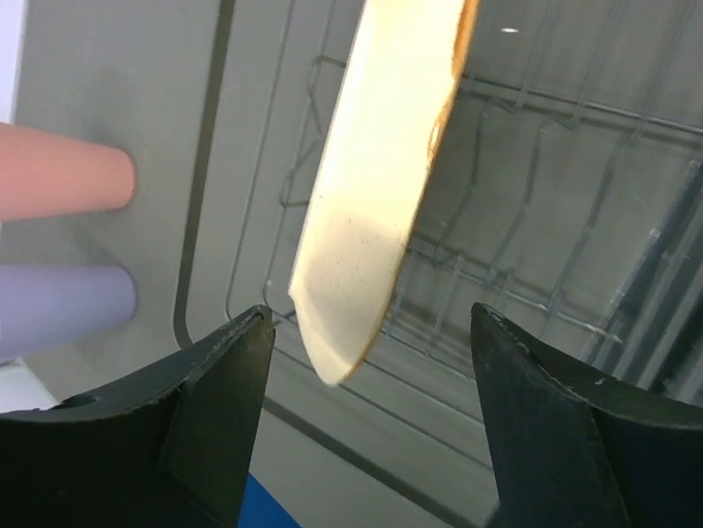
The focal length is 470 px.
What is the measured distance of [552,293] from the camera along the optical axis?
0.264m

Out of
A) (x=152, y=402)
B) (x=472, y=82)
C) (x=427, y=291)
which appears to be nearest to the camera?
(x=152, y=402)

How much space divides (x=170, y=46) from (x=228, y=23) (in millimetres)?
76

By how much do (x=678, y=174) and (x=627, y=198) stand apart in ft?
0.082

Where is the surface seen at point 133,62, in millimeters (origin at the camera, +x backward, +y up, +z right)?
(-454, 197, -213)

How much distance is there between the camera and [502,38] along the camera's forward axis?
0.264m

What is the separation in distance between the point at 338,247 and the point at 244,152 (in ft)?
0.888

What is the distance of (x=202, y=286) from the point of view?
16.96 inches

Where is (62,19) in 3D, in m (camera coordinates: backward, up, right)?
(-0.516, 0.271, -0.320)

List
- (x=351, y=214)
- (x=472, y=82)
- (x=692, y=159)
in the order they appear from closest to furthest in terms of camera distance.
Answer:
(x=351, y=214), (x=692, y=159), (x=472, y=82)

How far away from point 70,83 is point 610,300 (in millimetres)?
573

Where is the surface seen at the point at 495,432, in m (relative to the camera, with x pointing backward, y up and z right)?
(-0.118, -0.043, 0.037)

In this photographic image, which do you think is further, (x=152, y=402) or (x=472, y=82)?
(x=472, y=82)

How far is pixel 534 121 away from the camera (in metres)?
0.260

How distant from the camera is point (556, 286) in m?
0.263

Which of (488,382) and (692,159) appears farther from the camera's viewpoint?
(692,159)

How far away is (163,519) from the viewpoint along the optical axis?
78mm

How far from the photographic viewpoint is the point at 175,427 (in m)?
0.080

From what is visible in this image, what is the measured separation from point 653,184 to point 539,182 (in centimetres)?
5.7

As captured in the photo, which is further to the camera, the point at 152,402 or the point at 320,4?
the point at 320,4

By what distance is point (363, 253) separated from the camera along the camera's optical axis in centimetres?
13.4

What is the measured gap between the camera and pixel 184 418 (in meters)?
0.084

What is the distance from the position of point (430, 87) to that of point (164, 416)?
95 millimetres
